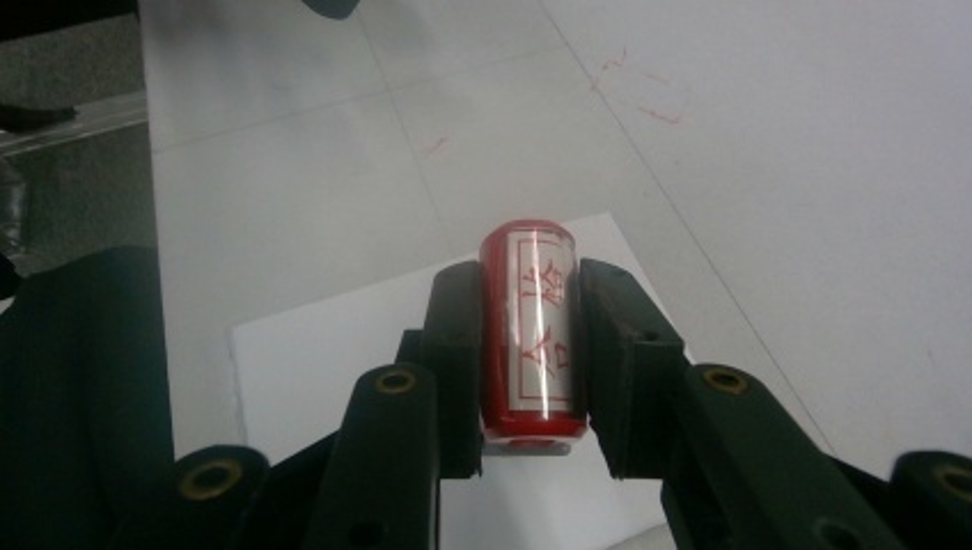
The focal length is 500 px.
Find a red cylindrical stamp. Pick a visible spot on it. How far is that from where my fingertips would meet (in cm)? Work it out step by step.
Where the fingertips would meet: pixel (524, 312), depth ≈ 11.2 cm
Red cylindrical stamp: pixel (535, 418), depth ≈ 8.7 cm
Ahead = object depth - fingertip depth = 8.7 - 11.2 = -2.5 cm
Right of the fingertips ≈ 0.0 cm
Down from the fingertips ≈ 1.7 cm
Straight-line distance = sqrt(ahead^2 + right^2 + down^2) = sqrt((-2.5)^2 + 0.0^2 + 1.7^2) = 3.0 cm
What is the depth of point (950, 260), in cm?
19.1
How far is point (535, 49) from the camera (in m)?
0.24
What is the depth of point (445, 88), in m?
0.23
